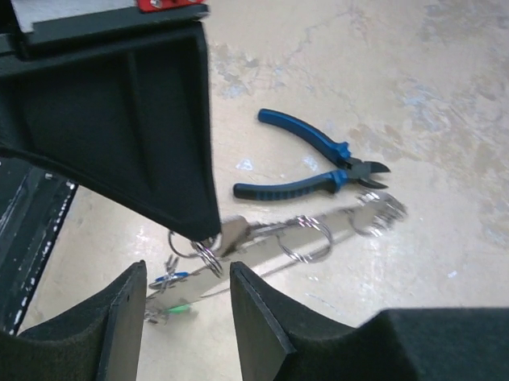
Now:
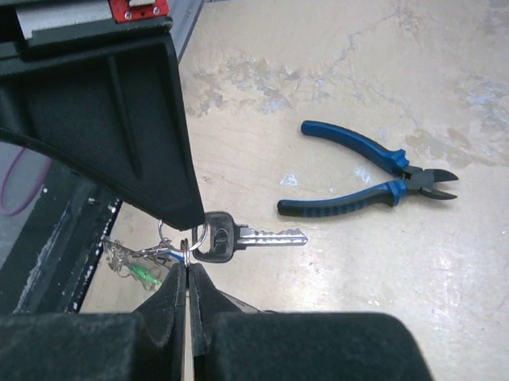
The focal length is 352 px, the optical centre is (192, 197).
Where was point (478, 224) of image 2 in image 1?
[403, 211]
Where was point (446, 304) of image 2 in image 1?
[372, 279]
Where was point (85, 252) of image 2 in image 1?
[43, 228]
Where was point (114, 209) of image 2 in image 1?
[72, 186]
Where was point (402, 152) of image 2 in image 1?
[346, 144]
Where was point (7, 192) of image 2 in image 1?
out of view
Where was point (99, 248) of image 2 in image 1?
[57, 224]
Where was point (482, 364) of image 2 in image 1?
hidden
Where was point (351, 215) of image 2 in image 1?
[298, 200]
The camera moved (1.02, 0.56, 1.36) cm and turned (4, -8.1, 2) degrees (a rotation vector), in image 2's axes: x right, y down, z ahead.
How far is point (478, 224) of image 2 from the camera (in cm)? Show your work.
Match in image 1: (403, 211)
Lens distortion: small
Without the rotation = (403, 211) rotated by (-4, 8.1, -2) degrees = (480, 229)
Disparity in y = 229 - 224 = 5 px, too small to triangulate
Depth ≈ 29.0 cm
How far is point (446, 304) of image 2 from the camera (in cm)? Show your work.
Match in image 1: (372, 279)
Lens distortion: small
Without the rotation = (372, 279) rotated by (-4, 8.1, -2) degrees = (448, 306)
Disparity in x = 448 - 446 = 2 px, too small to triangulate
Depth ≈ 26.7 cm
